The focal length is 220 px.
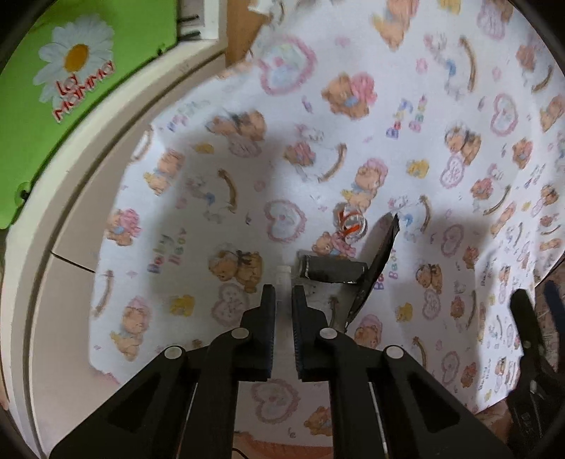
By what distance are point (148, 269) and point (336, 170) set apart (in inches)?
6.12

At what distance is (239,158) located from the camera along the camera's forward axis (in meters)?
0.160

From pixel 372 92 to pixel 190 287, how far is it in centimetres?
16.8

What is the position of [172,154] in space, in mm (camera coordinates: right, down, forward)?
(-93, -70, 161)

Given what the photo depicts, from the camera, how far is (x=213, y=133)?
12.6 cm

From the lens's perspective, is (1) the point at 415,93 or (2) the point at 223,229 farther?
(2) the point at 223,229

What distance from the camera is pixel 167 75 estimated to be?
0.206 meters

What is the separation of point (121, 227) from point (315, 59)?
0.173 metres

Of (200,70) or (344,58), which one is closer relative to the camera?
(344,58)

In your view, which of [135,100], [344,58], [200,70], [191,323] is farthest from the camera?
[200,70]

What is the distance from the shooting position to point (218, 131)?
123 mm

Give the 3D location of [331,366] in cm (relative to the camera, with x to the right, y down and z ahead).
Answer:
(1.7, 4.5, 6.3)

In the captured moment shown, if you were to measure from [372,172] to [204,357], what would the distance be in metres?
0.157

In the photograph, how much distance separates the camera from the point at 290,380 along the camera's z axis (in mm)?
120

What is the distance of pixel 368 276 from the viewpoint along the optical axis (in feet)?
0.473

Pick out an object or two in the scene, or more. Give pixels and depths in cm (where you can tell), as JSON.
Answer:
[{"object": "small white paper roll", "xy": [284, 276], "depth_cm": 13.9}, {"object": "dark grey cylinder", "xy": [332, 269], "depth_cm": 14.3}, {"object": "teddy-bear print cloth", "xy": [441, 116], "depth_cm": 10.0}, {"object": "daisy logo", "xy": [70, 71]}, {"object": "black flat strip", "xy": [379, 263], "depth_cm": 14.7}, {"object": "cream ledge", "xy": [87, 184]}]

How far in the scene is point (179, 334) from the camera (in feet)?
0.399

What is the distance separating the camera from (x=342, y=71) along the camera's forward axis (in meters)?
0.087
